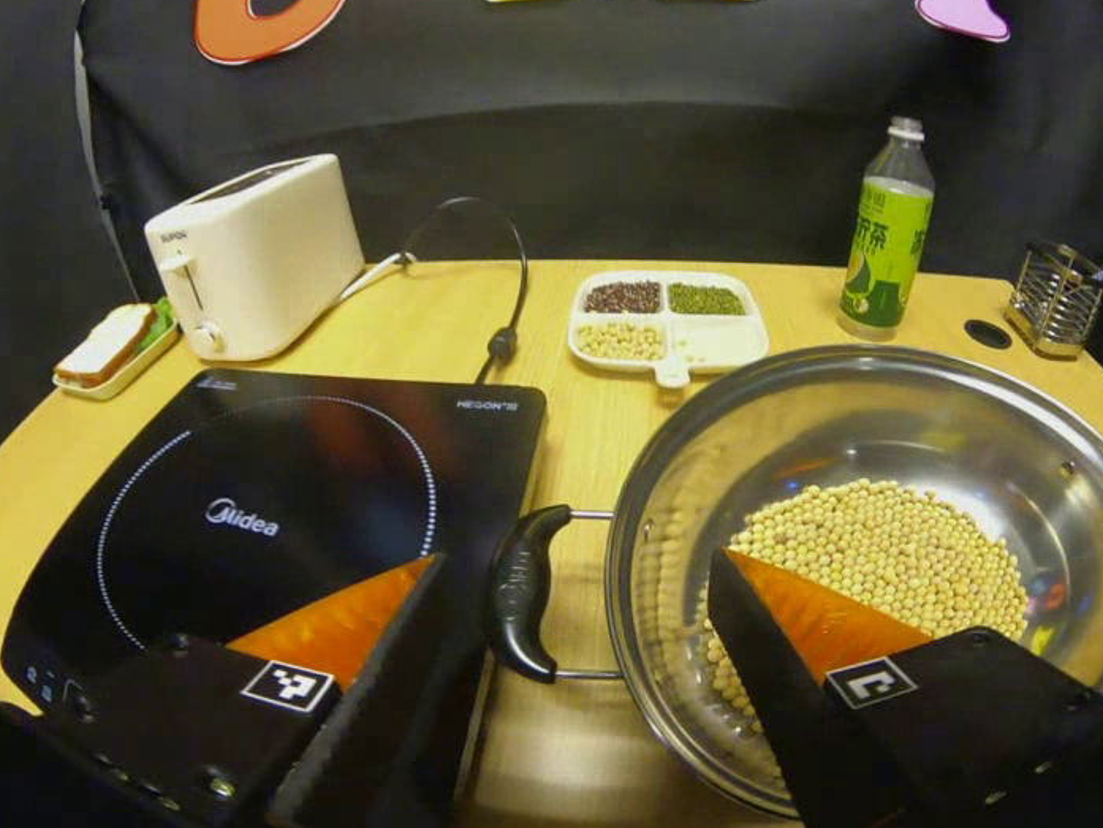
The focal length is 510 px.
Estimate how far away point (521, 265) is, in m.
0.528
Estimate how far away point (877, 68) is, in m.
0.448
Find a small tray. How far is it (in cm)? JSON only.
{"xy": [709, 341], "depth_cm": 35.3}
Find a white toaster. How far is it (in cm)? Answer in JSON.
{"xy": [252, 243], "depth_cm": 33.1}
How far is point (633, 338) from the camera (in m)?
0.362
